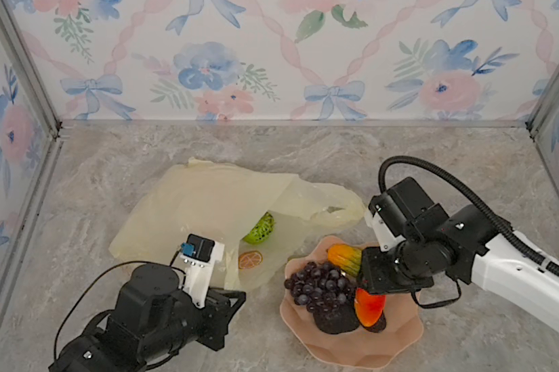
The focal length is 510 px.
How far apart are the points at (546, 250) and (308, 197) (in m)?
0.506
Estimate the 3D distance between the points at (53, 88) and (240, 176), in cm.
58.0
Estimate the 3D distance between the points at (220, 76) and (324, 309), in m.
0.598
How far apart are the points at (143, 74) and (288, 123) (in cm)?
37.3
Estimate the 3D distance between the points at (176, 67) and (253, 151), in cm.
26.1
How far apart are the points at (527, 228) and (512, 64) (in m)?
0.380
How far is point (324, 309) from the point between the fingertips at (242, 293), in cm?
17.5
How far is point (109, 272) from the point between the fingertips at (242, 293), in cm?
21.3
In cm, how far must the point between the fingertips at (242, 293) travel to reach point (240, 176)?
22.7
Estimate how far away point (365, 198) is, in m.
1.111
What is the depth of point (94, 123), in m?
1.264
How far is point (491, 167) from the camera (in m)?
1.172
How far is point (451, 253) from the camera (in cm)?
57.6
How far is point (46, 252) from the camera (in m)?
1.014
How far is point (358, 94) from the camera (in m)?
1.227
